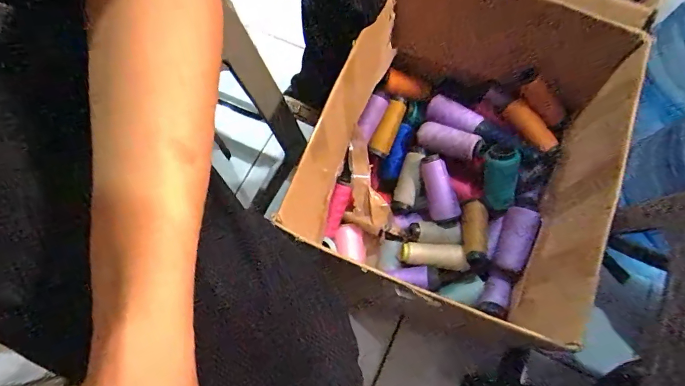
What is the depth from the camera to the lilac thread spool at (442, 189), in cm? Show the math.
Edge pixels: (428, 155), (447, 223)
Actual size across the view ≈ 12.4 cm
Size in pixels = √((447 − 428)² + (223 − 155)²) = 71 px
Focal length ≈ 400 px
Distance = focal length × actual size ÷ size in pixels = 400 × 12.4 ÷ 71 = 69.9 cm
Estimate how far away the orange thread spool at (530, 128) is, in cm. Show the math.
Edge pixels: (508, 104), (554, 146)
Actual size across the view ≈ 10.3 cm
Size in pixels = √((554 − 508)² + (146 − 104)²) = 62 px
Distance = focal length × actual size ÷ size in pixels = 400 × 10.3 ÷ 62 = 66.5 cm
